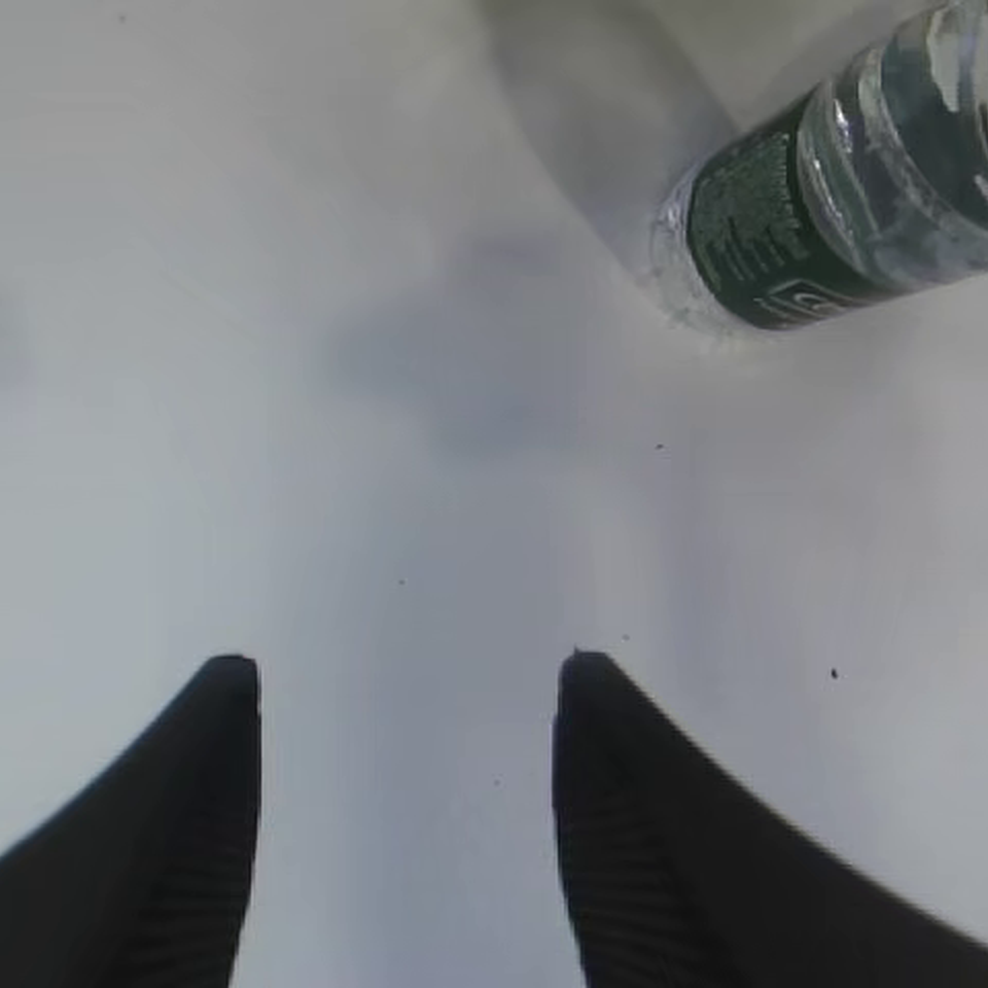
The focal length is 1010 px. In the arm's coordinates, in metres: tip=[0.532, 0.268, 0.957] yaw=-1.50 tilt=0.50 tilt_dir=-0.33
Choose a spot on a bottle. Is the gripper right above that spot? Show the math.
Bottle: at (900, 180)
Spot straight below the gripper: (273, 619)
Error right in the image ≈ 0.124 m
Error up in the image ≈ 0.103 m
Image right, in the arm's axes = (cos(yaw), sin(yaw)) = (cos(-1.50), sin(-1.50)) = (0.071, -0.997)
Image up, in the arm's axes = (-sin(yaw), cos(yaw)) = (0.997, 0.071)
Move = error right × image right + error up × image up = 0.124 × (0.071, -0.997) + 0.103 × (0.997, 0.071) = (0.111, -0.116) m
New position = tip + move = (0.532, 0.268) + (0.111, -0.116) = (0.643, 0.152) m
Length of the move = √(0.111² + (-0.116)²) = 0.161 m
Lined up (within 0.02 m)? 0.161 ≥ 0.02, so no
